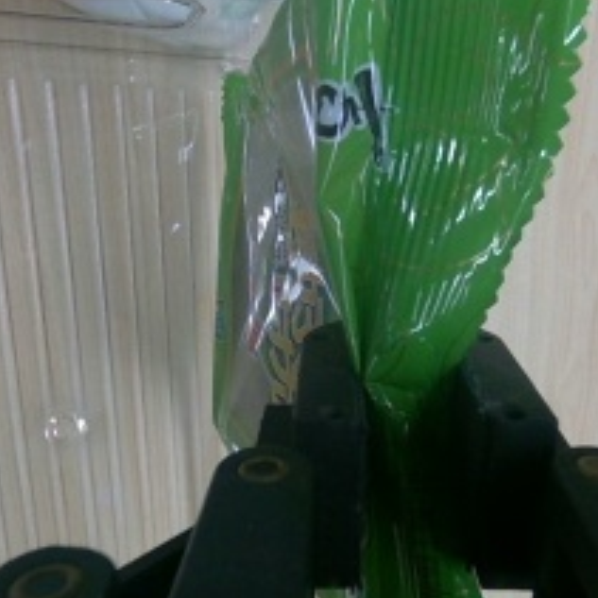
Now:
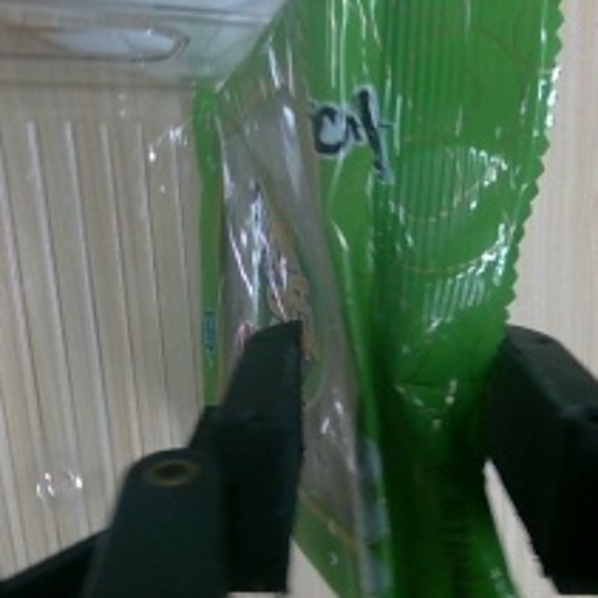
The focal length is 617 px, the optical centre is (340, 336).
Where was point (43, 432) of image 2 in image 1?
[51, 377]
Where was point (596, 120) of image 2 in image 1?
[586, 106]
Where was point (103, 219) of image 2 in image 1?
[114, 178]
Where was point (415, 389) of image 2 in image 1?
moved
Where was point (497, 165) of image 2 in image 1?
moved
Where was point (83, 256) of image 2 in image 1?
[94, 213]
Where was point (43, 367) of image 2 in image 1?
[53, 316]
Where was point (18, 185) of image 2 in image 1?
[35, 142]
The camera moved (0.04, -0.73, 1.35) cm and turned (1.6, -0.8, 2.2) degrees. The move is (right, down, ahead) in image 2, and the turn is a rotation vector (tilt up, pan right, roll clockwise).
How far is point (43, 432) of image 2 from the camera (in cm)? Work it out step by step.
Same point in image 1: (51, 377)
Lens distortion: small
Corrected for the turn = (51, 377) rotated by (-1.6, 0.8, -2.2) degrees = (63, 405)
Shift in y = 405 - 432 = -27 px
Pixels from centre = 405 - 336 = 69 px
Depth = (focal length · move down - pixels from centre · move ahead) / shift = (617 · (-0.73) - 69 · 1.35) / (-27) = (-450.41 - 93.15) / (-27) = -543.56 / (-27) = 20.1 cm
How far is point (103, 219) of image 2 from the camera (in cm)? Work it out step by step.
Same point in image 1: (114, 178)
Lens distortion: small
Corrected for the turn = (114, 178) rotated by (-1.6, 0.8, -2.2) degrees = (120, 205)
Shift in x = 120 - 103 = 17 px
Pixels from centre = 120 - 340 = -220 px
Depth = (focal length · move right - pixels from centre · move ahead) / shift = (617 · 0.04 - (-220) · 1.35) / 17 = (24.68 - (-297)) / 17 = 321.68 / 17 = 18.9 cm
